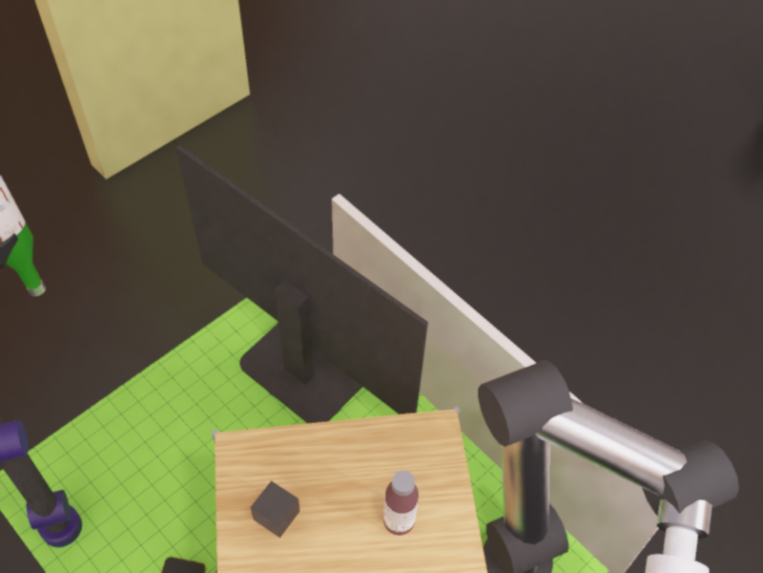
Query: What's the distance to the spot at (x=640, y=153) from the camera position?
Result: 3.32 meters
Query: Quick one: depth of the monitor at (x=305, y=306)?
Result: 1.55 meters
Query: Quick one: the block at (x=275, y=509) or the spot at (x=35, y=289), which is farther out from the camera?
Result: the spot at (x=35, y=289)
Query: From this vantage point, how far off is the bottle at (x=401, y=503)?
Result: 1.21 meters
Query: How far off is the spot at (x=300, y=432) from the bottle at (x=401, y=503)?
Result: 0.24 meters
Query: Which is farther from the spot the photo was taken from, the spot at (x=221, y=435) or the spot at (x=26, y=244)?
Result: the spot at (x=26, y=244)
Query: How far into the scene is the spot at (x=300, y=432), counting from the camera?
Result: 1.39 meters
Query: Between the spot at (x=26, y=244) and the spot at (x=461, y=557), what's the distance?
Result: 0.94 meters
